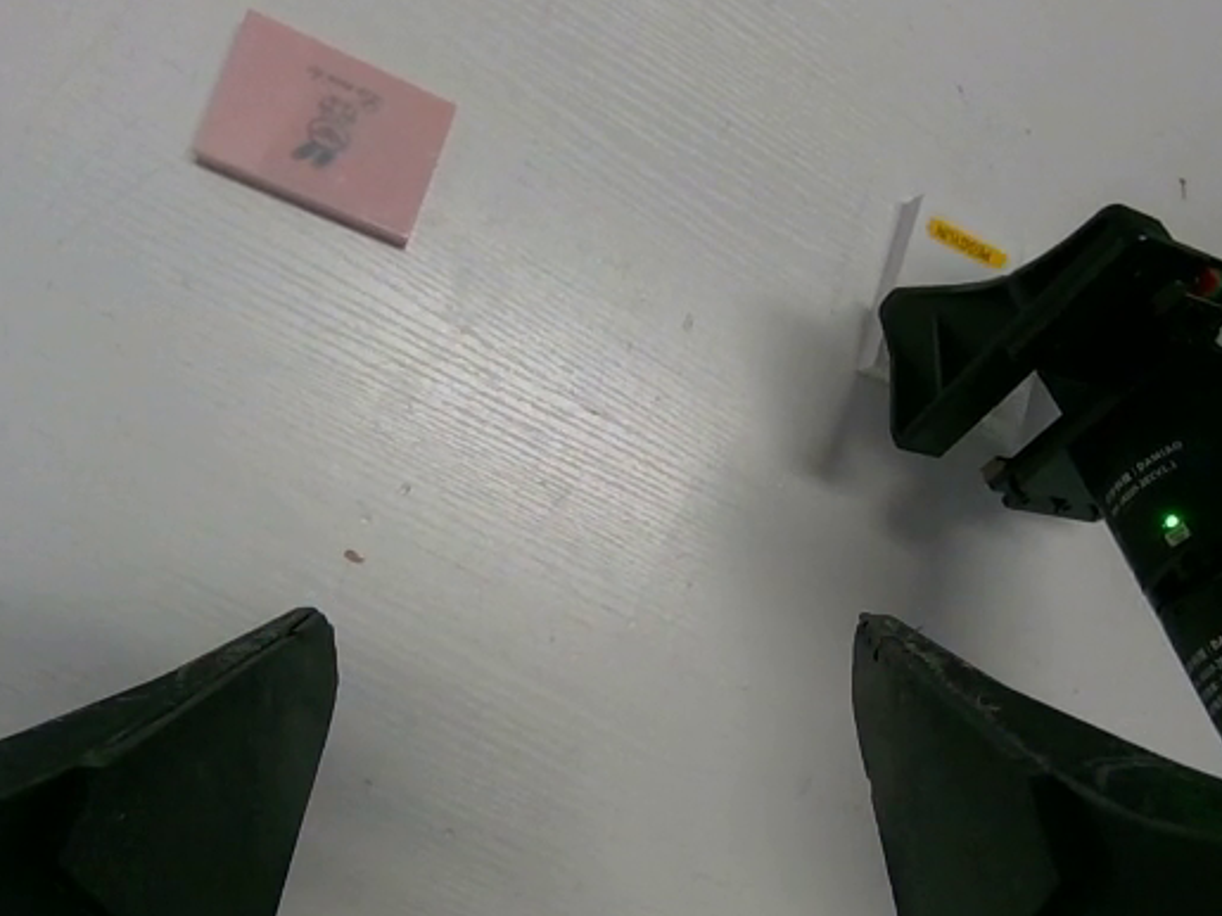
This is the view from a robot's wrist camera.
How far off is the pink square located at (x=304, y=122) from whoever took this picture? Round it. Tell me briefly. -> The depth of the pink square located at (x=304, y=122) is 31 centimeters.
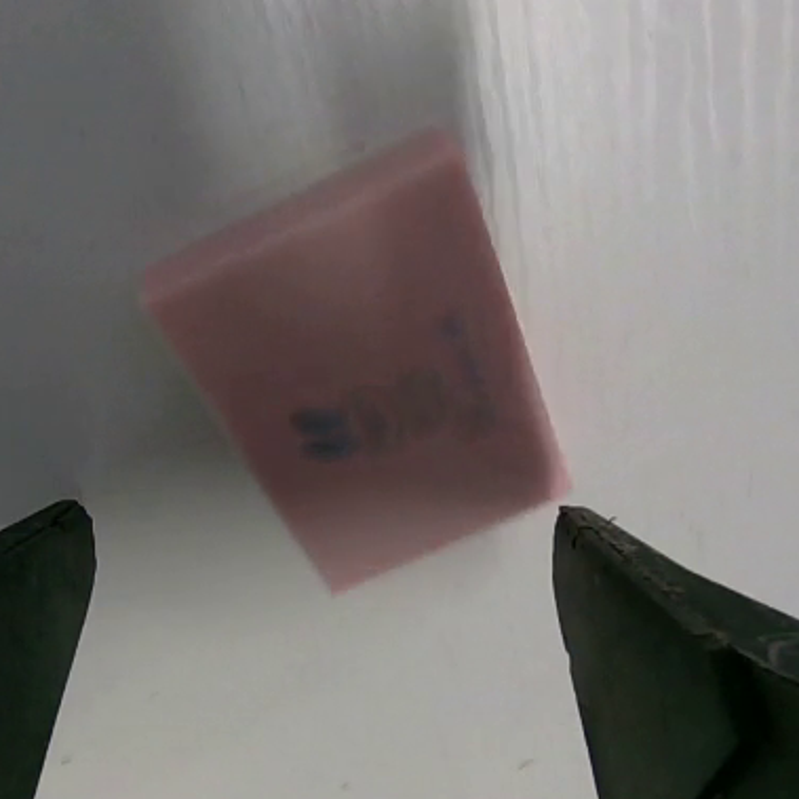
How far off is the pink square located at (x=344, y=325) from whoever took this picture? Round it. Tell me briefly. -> The depth of the pink square located at (x=344, y=325) is 13 centimeters.
